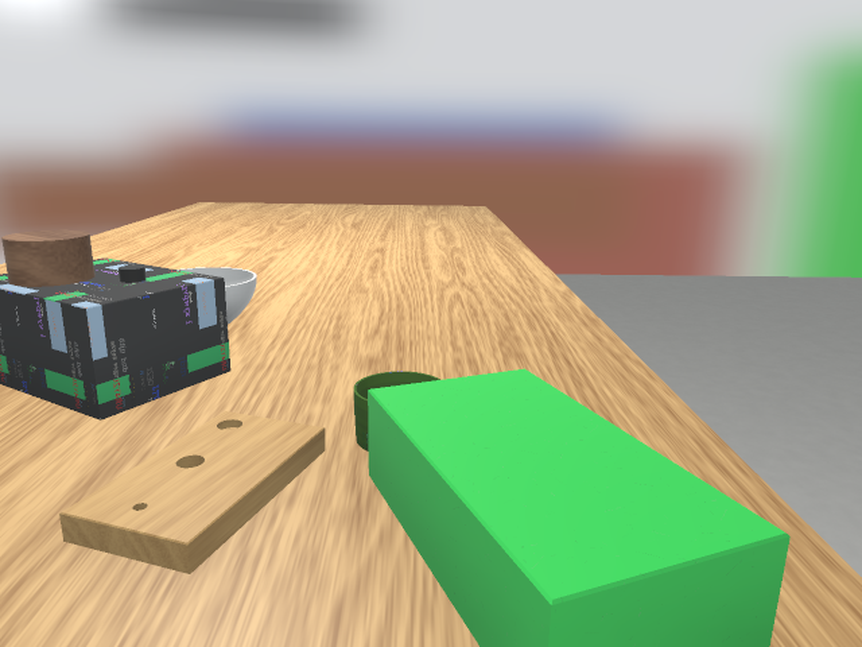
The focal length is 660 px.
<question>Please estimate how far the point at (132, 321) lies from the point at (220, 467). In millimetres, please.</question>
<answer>121 millimeters</answer>
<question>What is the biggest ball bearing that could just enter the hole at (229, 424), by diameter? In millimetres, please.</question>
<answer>12 millimeters</answer>
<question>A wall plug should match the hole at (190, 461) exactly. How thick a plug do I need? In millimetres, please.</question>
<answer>11 millimeters</answer>
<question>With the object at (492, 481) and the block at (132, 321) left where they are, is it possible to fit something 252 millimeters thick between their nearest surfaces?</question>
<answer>no</answer>
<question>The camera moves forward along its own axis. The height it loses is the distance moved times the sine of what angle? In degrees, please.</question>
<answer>16 degrees</answer>
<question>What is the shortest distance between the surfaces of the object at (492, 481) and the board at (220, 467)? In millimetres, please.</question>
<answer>29 millimeters</answer>
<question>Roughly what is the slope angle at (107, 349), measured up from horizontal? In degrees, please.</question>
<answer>90 degrees</answer>
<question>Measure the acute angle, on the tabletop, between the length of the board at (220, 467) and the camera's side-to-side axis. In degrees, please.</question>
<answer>71 degrees</answer>
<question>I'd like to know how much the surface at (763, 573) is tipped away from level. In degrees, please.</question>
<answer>90 degrees</answer>
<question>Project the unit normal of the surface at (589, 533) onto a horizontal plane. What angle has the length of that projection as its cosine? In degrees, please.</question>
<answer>90 degrees</answer>
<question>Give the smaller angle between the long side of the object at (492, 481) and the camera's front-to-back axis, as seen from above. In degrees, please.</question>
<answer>23 degrees</answer>
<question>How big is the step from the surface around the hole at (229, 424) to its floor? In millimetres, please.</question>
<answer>4 millimeters</answer>
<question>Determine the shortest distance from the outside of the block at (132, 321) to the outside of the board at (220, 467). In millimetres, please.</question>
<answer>65 millimeters</answer>
